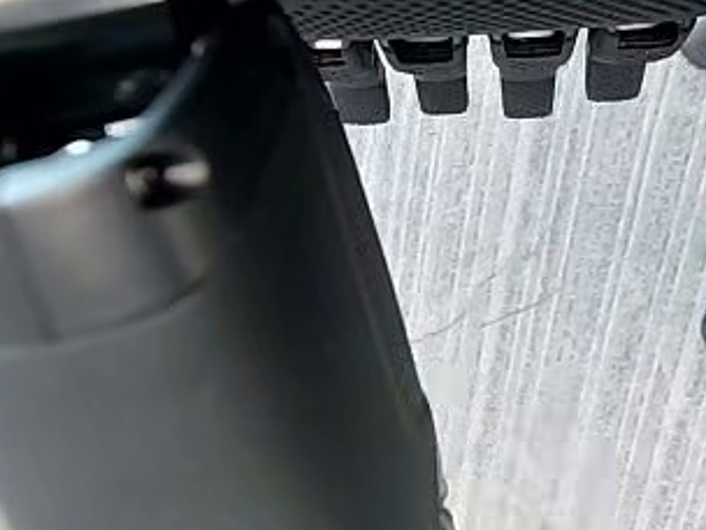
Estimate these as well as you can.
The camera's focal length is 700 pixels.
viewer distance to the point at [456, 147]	607 mm
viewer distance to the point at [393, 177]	640 mm
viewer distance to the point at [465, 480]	742 mm
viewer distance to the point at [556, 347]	650 mm
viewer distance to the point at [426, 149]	617 mm
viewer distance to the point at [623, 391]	641 mm
